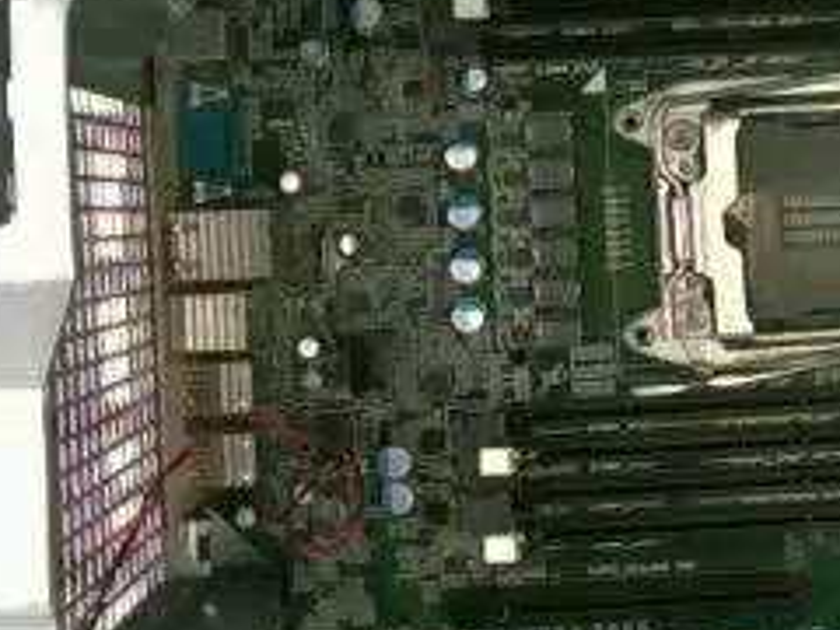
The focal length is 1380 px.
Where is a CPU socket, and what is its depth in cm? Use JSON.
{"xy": [817, 201], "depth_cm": 35.9}
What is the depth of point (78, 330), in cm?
26.4
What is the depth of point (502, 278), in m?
0.36
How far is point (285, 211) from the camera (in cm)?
35.7
